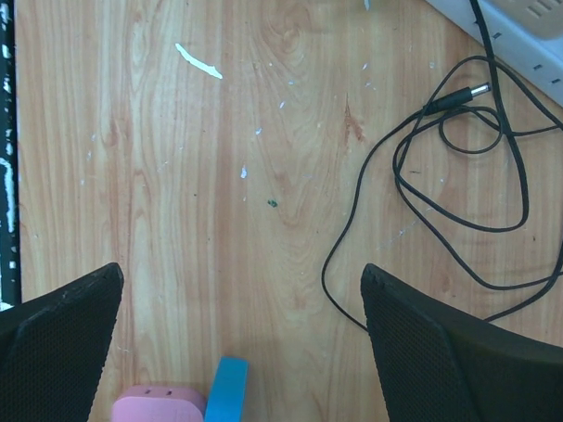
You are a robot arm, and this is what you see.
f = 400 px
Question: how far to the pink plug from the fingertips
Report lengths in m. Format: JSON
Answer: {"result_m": 0.132}

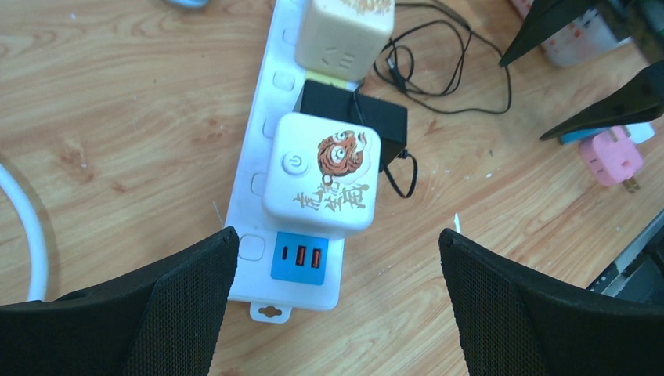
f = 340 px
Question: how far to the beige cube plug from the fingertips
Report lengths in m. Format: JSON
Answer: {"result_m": 0.141}

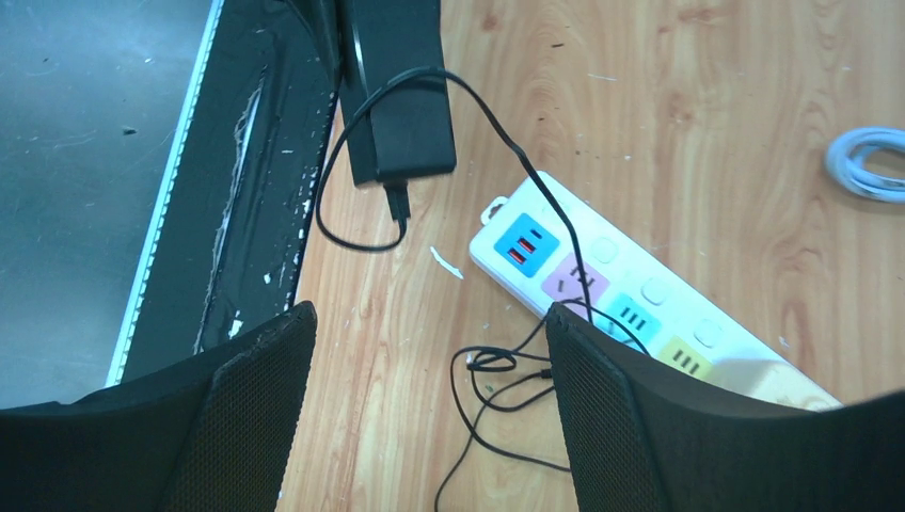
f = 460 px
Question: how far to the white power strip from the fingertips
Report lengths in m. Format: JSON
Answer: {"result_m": 0.222}

